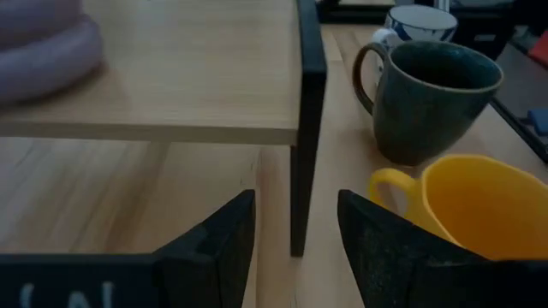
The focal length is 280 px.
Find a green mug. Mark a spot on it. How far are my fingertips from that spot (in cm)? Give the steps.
Where the fingertips would meet: at (301, 204), depth ≈ 11.0 cm
Green mug: at (417, 84), depth ≈ 23.6 cm
Forward = object depth - fingertip depth = 23.6 - 11.0 = 12.6 cm
Right of the fingertips ≈ 11.1 cm
Down from the fingertips ≈ -8.1 cm
Distance = √(forward² + right² + down²) = √(12.6² + 11.1² + (-8.1)²) = 18.6 cm
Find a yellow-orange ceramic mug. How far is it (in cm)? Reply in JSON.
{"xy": [478, 200], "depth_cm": 20.4}
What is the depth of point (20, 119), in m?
0.141
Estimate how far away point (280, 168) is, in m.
0.312
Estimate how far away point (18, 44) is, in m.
0.129
